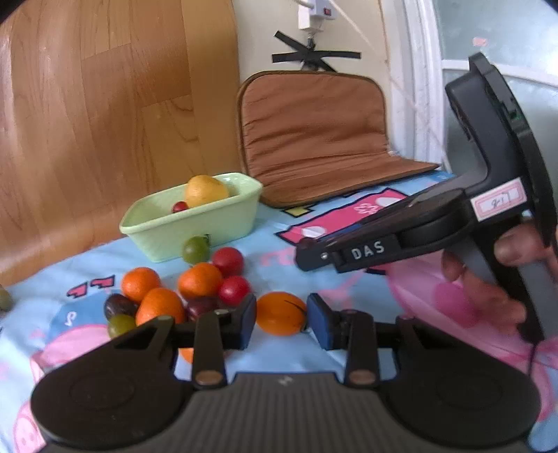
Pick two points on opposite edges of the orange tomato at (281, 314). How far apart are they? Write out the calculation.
Actual span ≈ 2.7 cm
Endpoints: (281, 291), (281, 336)
Span in the image = 336 - 291 = 45 px
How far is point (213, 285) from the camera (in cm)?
19.1
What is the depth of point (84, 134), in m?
0.296
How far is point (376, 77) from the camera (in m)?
0.518
